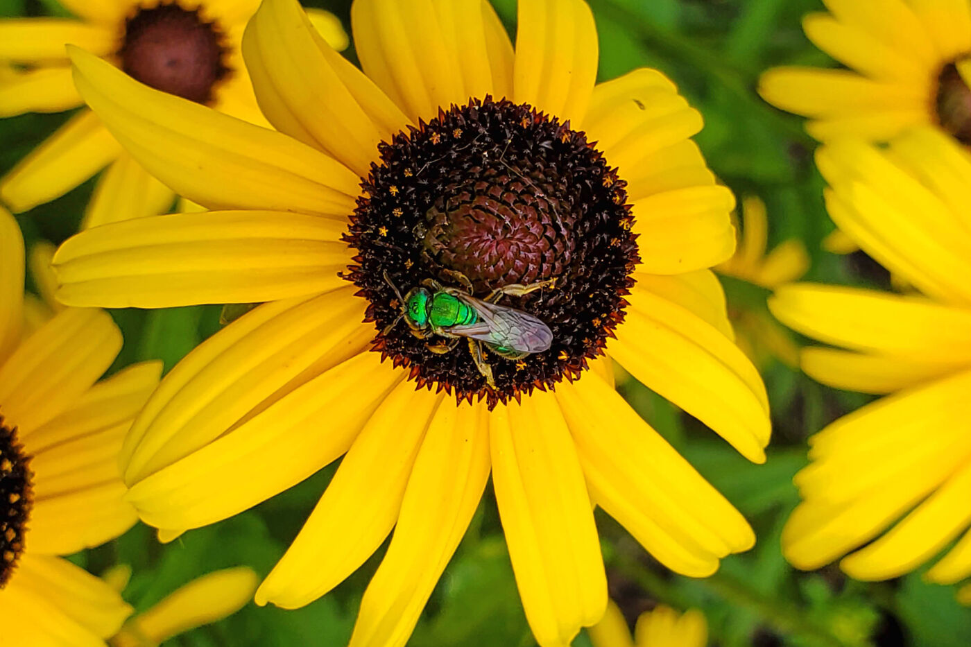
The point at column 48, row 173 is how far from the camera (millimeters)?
That's 121 mm.
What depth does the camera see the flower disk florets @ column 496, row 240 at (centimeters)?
Close to 9.4 cm.
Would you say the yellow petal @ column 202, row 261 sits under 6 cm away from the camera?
No
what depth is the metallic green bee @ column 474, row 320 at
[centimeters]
Somewhere near 9.7 cm.
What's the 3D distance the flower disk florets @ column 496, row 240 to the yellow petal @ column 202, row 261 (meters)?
Around 0.020 m, point to point.
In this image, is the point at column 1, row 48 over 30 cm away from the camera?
No
